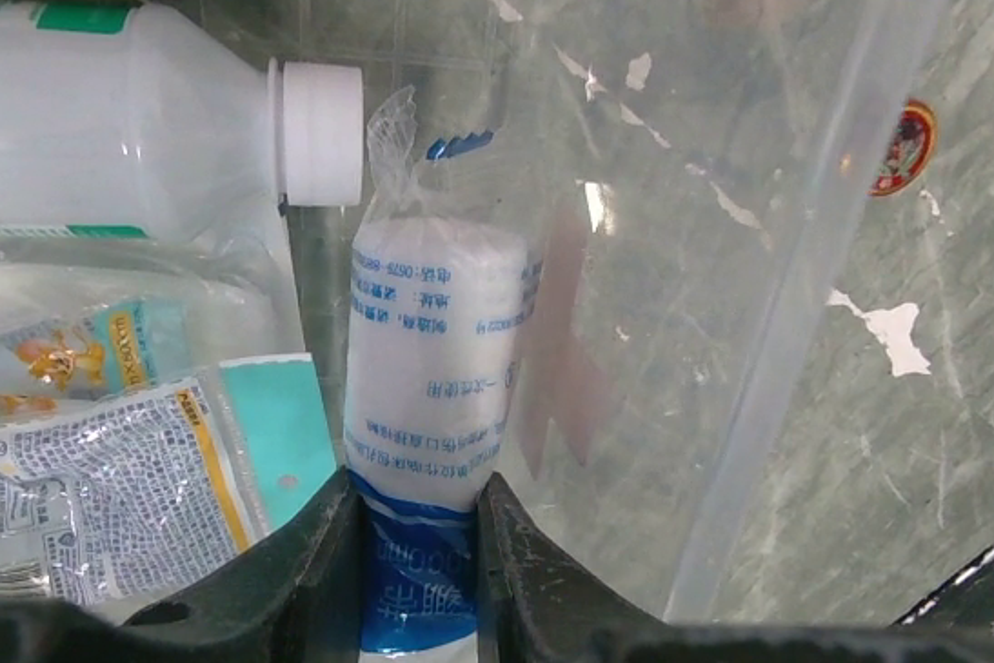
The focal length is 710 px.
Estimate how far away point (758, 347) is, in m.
0.228
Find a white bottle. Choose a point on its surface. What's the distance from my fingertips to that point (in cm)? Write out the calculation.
Where the fingertips would meet: at (462, 488), depth ~ 14.9 cm
White bottle: at (35, 120), depth ~ 12.7 cm
Forward = object depth - fingertip depth = 12.7 - 14.9 = -2.2 cm
Right of the fingertips ~ -7.7 cm
Down from the fingertips ~ -6.9 cm
Distance = sqrt(forward**2 + right**2 + down**2) = sqrt((-2.2)**2 + (-7.7)**2 + (-6.9)**2) = 10.6 cm
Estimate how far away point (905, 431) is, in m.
0.256
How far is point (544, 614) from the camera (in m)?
0.076
